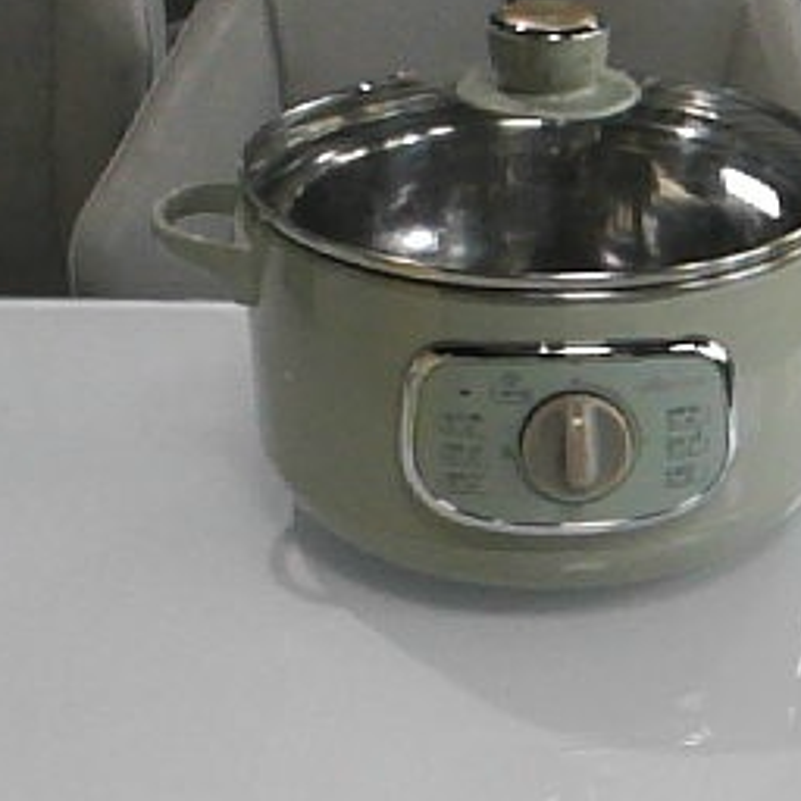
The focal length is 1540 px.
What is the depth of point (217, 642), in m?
0.583
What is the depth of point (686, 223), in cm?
55.9
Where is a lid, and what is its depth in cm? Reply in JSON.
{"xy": [708, 164], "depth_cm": 58.9}
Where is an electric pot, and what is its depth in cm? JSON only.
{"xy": [542, 289], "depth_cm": 51.8}
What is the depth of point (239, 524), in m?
0.654
